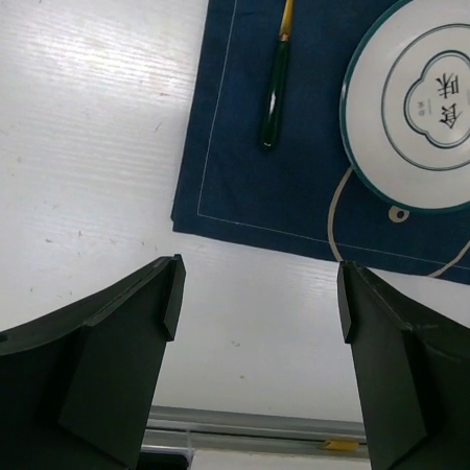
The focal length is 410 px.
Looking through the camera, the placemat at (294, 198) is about 0.352 m away.
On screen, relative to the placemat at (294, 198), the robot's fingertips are lower.
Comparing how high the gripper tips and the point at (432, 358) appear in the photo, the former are higher.
